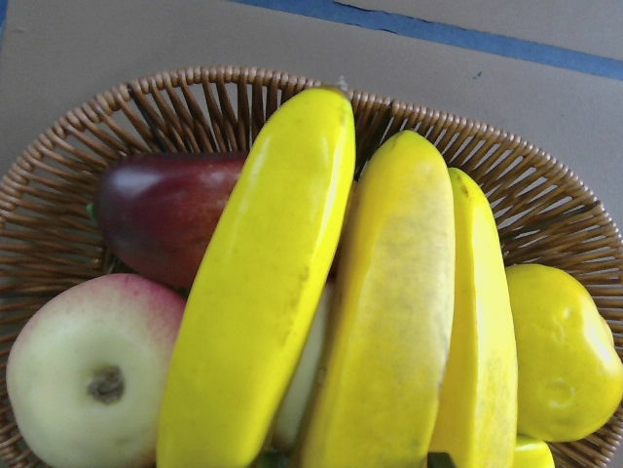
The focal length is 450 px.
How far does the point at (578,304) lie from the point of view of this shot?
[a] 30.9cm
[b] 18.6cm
b
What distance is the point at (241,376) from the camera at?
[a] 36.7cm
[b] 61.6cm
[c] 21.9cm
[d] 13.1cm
d
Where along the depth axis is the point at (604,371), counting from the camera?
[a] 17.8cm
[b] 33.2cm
a
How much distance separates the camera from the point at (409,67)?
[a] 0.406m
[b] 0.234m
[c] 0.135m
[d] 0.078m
b
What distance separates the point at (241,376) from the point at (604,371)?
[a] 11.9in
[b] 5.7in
b
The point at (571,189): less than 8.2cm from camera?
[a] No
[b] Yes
a
